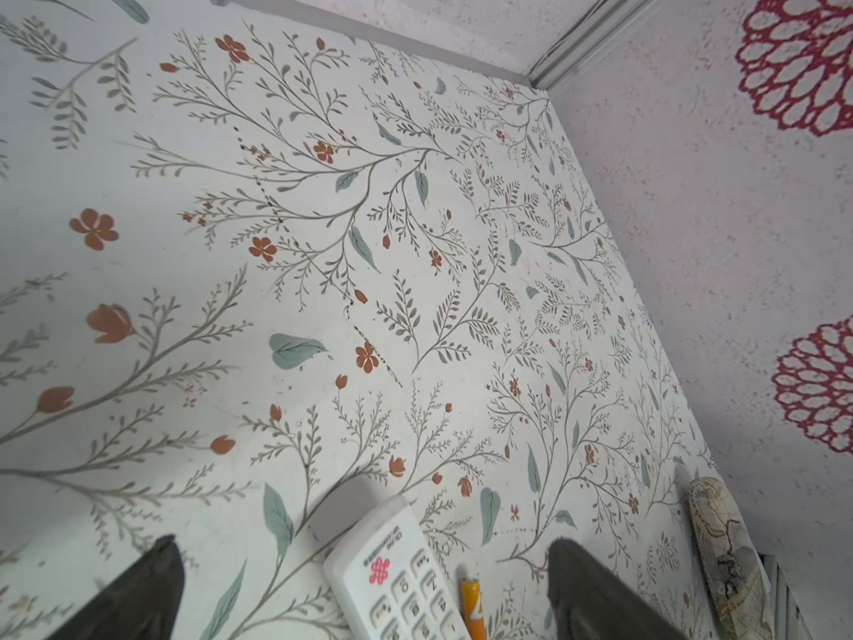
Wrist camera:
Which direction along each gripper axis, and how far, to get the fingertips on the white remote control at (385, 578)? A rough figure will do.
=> 0 in right, then 3 in down, then 2 in forward
